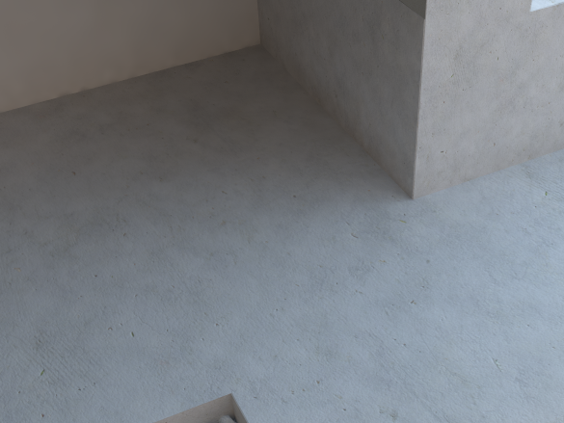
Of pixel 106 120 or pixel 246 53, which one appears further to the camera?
pixel 246 53

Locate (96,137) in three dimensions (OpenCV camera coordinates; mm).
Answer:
(-633, -251, 2960)

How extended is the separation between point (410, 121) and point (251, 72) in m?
0.96

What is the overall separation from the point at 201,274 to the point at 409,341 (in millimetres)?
618

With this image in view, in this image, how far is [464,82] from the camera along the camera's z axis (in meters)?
2.42

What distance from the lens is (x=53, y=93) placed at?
317 centimetres

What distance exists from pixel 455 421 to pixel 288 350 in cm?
46

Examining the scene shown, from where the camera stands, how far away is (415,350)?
211 cm

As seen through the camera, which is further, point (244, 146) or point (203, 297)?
point (244, 146)

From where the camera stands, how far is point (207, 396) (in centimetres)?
203

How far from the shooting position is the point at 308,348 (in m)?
2.14

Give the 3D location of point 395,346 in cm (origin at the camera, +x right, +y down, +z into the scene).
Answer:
(29, 34, 213)

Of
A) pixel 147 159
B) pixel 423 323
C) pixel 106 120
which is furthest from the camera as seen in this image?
pixel 106 120

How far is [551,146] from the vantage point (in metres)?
2.74

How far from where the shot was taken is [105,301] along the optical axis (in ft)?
7.59

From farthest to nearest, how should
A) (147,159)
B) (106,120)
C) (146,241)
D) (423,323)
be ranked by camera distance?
(106,120) > (147,159) > (146,241) > (423,323)

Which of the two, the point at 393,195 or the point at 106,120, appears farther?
the point at 106,120

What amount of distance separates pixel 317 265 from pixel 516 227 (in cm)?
59

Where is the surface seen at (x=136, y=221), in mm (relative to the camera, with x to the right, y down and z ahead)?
(-439, 31, 2584)

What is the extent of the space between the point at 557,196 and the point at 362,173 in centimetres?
60

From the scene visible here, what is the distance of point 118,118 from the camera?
3044 mm

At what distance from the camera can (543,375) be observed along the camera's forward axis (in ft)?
6.66

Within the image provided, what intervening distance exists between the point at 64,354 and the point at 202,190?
745mm
